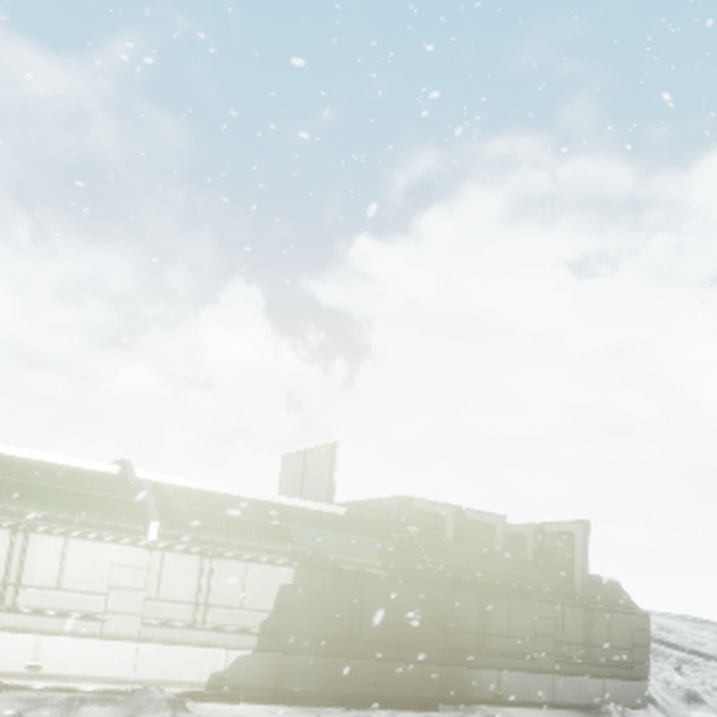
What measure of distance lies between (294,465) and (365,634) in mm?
9924

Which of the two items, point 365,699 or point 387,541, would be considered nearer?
point 365,699

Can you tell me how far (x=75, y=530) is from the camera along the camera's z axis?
530 inches

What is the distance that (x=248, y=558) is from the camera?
1493 cm

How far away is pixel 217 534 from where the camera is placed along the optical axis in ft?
50.4

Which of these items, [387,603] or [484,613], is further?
[484,613]

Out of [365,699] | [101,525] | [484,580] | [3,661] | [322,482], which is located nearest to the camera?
[3,661]

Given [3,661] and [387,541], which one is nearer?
[3,661]

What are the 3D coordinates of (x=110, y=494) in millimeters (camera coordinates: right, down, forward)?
(-5071, 2887, 14840)

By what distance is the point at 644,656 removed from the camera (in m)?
20.6

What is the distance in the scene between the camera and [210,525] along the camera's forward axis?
20.4m

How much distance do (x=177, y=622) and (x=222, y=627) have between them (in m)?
0.95

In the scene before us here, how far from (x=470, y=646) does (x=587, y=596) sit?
4498 millimetres

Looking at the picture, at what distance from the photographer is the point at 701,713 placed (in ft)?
74.0

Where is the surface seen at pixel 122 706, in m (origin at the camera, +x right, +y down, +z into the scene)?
(-3.67, 5.47, 10.91)

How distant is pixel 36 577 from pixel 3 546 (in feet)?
2.61

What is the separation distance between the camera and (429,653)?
16.8 meters

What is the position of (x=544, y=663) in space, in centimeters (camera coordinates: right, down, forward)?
(457, 778, 1860)

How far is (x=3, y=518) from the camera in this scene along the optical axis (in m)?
12.9

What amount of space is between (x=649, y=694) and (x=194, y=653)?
50.0 feet

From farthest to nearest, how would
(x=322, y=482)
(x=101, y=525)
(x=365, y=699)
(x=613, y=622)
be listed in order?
(x=322, y=482) → (x=613, y=622) → (x=365, y=699) → (x=101, y=525)

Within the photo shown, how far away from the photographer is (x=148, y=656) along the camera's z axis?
13.3 meters

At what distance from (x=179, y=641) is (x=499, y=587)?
8.58m
